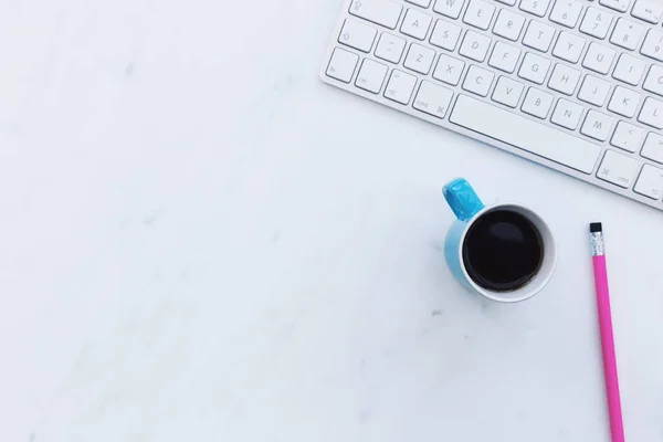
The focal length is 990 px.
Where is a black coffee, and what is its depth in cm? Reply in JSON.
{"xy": [503, 251], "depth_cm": 58.1}
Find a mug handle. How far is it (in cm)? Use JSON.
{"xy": [462, 199], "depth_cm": 57.5}
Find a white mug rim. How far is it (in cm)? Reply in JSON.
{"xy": [506, 294], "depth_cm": 56.9}
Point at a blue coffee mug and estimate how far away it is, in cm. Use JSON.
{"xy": [469, 218], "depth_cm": 57.4}
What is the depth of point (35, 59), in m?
0.631
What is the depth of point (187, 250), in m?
0.628
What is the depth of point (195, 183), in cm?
62.8
